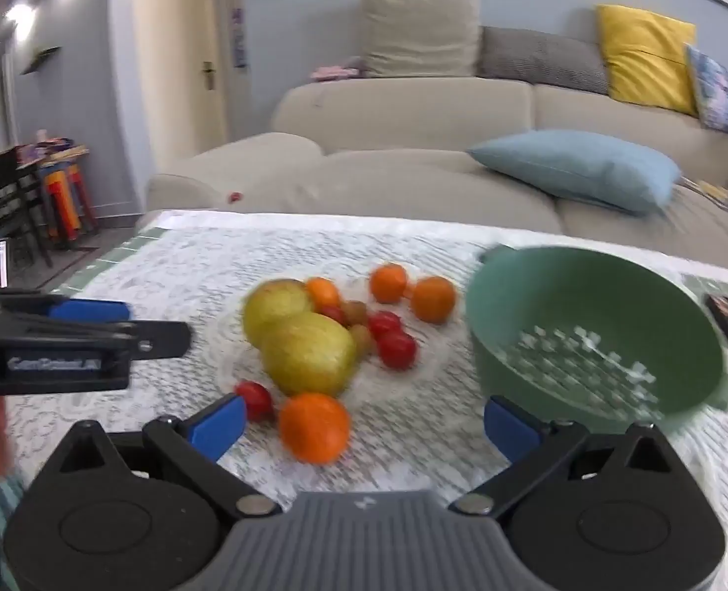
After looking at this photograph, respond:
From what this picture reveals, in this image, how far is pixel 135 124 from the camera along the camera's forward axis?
1.890 metres

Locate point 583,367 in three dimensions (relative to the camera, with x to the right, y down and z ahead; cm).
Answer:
(19.1, 6.2, 28.0)

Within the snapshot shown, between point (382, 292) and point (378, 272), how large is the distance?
0.021 metres

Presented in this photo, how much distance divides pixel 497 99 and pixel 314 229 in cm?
92.0

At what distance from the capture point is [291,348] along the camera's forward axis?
0.821 ft

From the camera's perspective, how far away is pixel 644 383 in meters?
0.244

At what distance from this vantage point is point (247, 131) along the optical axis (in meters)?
2.736

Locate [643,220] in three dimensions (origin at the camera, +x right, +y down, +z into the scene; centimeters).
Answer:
(54.5, -15.3, 56.7)

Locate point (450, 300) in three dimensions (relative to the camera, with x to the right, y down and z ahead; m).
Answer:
(0.080, 0.004, 0.339)

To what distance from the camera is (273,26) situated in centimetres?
133.0

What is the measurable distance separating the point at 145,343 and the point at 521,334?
0.952 ft

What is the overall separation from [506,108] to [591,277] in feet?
3.432

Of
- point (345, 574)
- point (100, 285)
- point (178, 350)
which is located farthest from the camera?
point (100, 285)

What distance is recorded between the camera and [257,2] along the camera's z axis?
4.199 ft

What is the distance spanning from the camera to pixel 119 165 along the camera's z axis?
6.491ft

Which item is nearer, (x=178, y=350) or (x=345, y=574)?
(x=345, y=574)

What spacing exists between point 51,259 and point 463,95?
275.4cm

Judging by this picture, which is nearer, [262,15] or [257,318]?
[257,318]

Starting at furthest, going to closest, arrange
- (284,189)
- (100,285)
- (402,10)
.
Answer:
(402,10), (284,189), (100,285)

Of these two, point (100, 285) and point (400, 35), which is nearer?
point (100, 285)

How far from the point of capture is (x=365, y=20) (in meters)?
1.144

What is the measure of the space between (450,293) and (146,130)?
98.38 inches

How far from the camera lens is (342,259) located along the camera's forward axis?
490 millimetres
